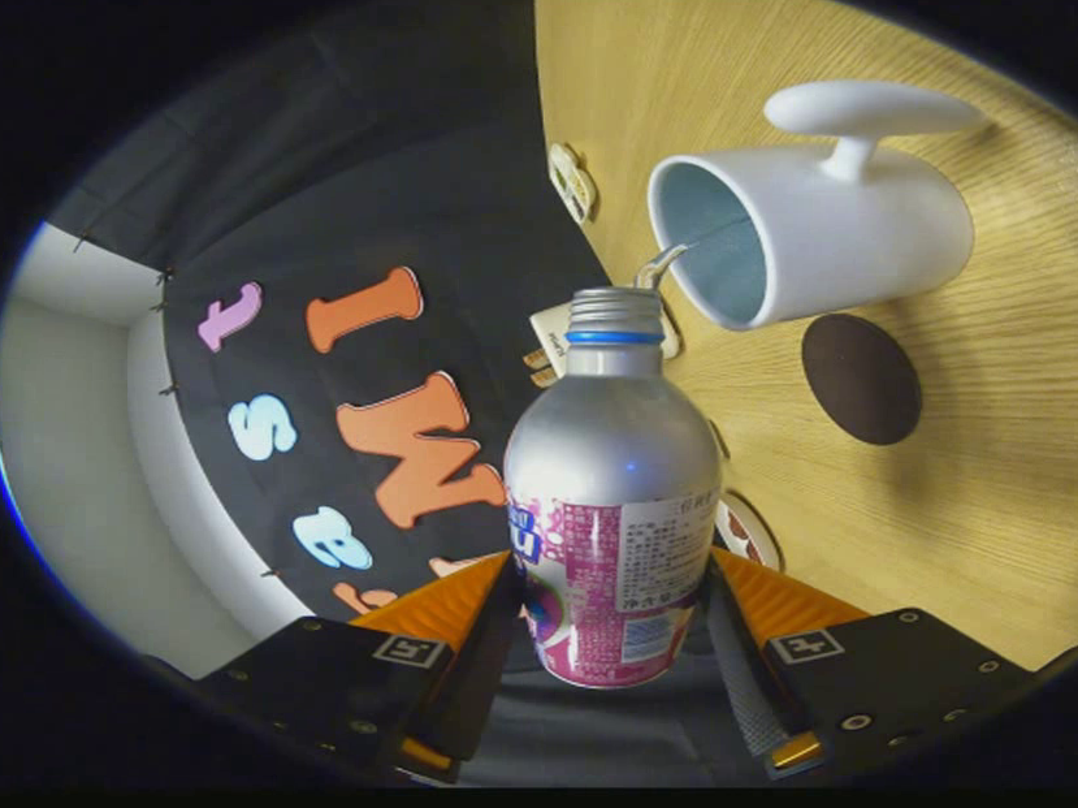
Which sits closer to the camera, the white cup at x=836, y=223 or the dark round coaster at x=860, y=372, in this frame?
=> the white cup
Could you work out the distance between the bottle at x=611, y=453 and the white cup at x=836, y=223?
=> approx. 0.10 m
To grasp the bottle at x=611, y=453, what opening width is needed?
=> approx. 0.06 m
